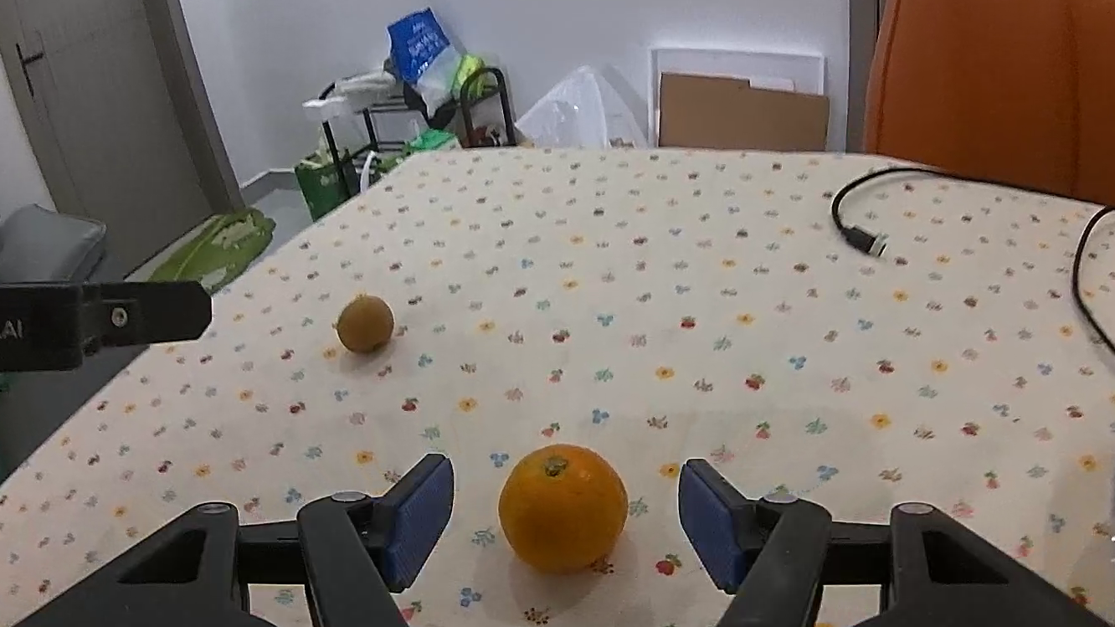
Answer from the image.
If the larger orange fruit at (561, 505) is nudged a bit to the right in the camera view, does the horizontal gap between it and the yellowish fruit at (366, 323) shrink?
No.
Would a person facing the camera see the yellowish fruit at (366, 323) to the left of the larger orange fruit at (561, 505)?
No.
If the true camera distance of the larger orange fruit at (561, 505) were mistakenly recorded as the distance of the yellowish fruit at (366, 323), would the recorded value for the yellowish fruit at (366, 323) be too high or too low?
Too low.
